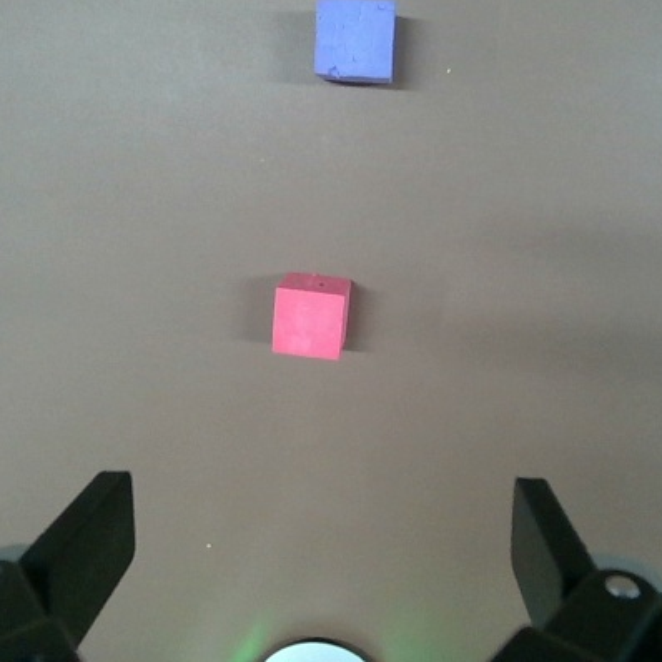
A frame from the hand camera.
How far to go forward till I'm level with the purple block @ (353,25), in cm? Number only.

35.7

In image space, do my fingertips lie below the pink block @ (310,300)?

yes

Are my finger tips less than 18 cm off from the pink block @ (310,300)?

no

